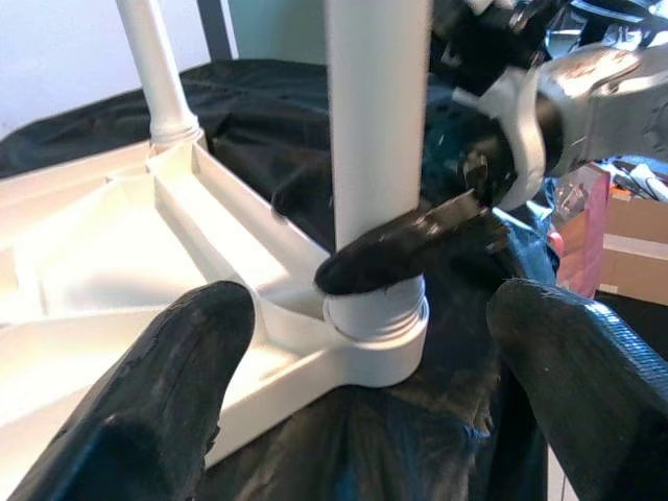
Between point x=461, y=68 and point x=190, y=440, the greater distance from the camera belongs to point x=461, y=68.
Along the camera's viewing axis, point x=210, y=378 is 8 centimeters out.
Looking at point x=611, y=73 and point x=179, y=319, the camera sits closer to point x=179, y=319.
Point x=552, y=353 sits 8 centimeters from the camera.
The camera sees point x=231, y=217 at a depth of 34 centimeters.
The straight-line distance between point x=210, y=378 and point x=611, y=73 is 23 centimeters.
